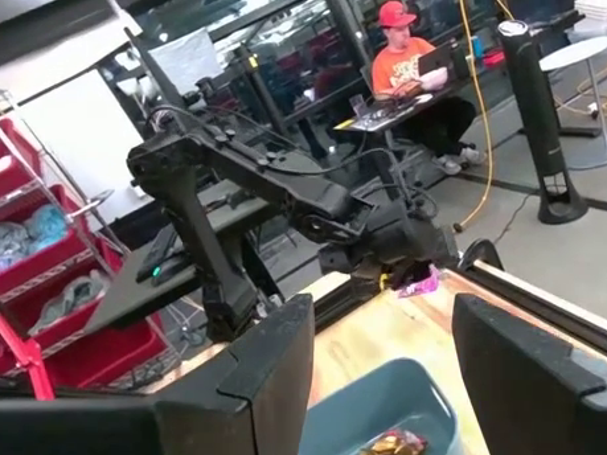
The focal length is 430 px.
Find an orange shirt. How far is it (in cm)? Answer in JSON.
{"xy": [396, 64], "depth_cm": 306.7}
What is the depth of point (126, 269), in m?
1.491
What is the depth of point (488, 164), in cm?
325.2
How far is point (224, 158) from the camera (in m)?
0.541
